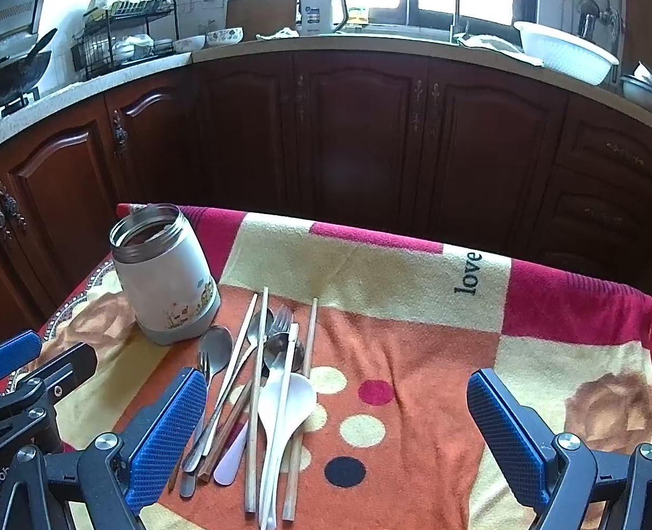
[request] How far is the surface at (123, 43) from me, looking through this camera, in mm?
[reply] 923
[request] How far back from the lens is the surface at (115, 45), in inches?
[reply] 35.3
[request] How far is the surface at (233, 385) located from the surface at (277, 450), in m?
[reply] 0.089
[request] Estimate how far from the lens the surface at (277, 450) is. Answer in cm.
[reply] 23.3
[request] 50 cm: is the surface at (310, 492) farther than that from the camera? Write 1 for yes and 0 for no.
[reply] 0
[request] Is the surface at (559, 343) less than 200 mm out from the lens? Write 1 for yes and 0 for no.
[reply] 0
